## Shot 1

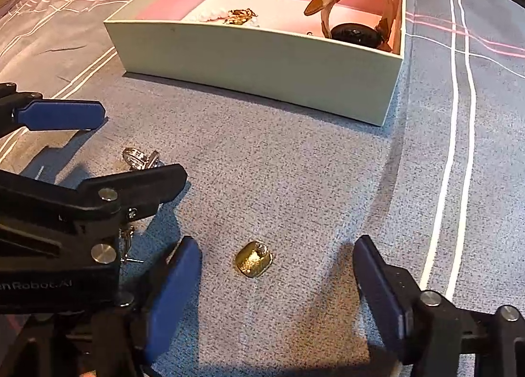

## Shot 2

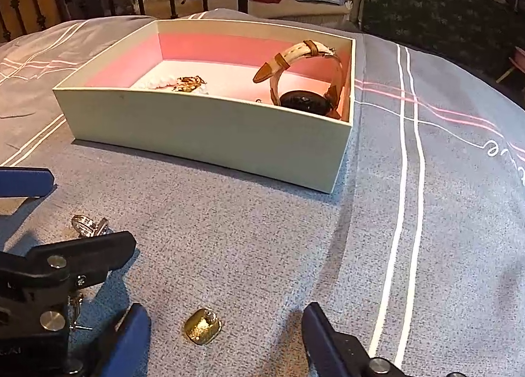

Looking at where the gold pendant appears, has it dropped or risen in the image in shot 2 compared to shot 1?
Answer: Dropped.
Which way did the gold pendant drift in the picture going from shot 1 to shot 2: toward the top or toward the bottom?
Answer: Toward the bottom.
